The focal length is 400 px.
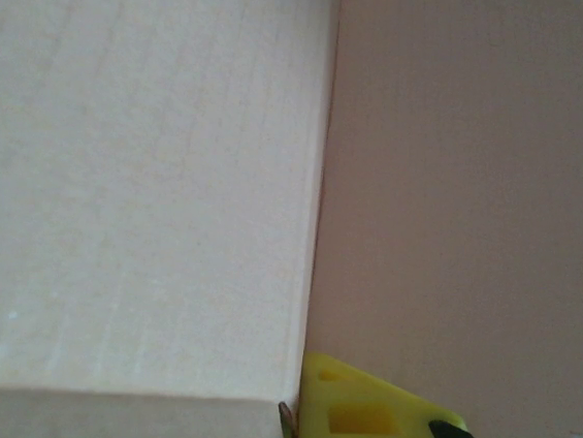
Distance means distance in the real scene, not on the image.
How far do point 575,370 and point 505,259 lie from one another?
0.030m

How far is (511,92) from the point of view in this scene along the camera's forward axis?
123 millimetres

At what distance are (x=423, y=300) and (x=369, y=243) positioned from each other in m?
0.020

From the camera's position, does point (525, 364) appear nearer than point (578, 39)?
Yes

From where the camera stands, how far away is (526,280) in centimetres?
10.2

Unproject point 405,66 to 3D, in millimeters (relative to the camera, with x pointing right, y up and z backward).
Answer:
(36, 49, -129)

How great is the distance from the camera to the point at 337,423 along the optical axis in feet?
0.218

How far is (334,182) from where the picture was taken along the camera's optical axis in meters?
0.115

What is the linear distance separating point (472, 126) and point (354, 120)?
0.035m

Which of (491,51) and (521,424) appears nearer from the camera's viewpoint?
(521,424)

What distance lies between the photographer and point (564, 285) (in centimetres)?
10.1

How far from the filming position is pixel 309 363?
8.3cm

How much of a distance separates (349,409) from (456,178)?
0.073 meters

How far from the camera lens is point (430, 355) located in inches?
3.82

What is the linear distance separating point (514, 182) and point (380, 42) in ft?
0.202

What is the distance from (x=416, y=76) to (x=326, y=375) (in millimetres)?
95

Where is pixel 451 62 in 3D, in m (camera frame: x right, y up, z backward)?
(0.051, 0.050, -0.129)

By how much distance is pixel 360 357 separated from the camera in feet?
0.322

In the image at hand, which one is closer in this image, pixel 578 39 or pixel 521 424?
pixel 521 424

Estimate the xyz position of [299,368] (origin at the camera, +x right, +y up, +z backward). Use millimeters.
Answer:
(2, -30, -81)

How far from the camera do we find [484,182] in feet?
0.369
